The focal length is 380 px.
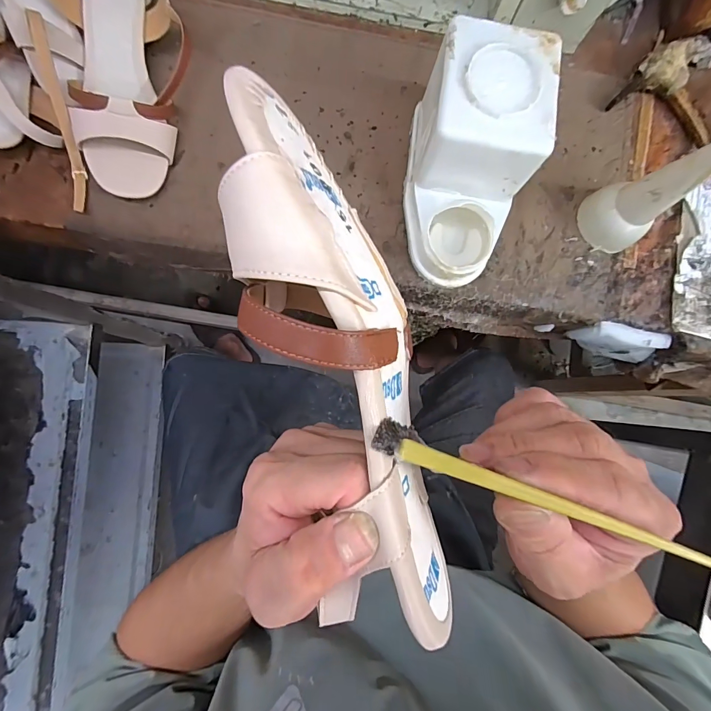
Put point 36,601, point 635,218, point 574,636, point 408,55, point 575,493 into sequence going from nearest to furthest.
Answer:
point 575,493 → point 574,636 → point 635,218 → point 408,55 → point 36,601

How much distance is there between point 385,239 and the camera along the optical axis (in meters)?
0.41

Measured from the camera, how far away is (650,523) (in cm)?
14.4

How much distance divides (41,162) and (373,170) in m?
0.35

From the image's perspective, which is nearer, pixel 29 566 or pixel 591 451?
pixel 591 451

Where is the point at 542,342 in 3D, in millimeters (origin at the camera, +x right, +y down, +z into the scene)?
(549, -38, 1116)

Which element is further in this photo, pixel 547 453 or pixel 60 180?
pixel 60 180

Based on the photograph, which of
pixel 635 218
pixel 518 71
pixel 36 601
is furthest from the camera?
pixel 36 601

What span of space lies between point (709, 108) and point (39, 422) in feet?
3.27

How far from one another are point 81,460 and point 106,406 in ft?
0.97

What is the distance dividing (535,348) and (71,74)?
1125mm

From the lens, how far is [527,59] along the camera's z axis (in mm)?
318

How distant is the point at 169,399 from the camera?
23.70 inches

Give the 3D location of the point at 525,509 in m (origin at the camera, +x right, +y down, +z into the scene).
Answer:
(0.061, 0.055, 0.136)

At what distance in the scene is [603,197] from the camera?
1.331ft

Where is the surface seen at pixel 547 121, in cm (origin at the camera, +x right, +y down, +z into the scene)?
(15.8, -19.2, 31.3)

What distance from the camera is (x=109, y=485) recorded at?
85.8 cm

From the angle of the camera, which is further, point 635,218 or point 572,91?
point 572,91

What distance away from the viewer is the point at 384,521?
0.474 feet

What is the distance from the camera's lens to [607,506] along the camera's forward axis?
13.7 cm

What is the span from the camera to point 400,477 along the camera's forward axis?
160 millimetres

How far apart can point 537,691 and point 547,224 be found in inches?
16.26

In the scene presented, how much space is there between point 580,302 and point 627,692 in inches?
13.12
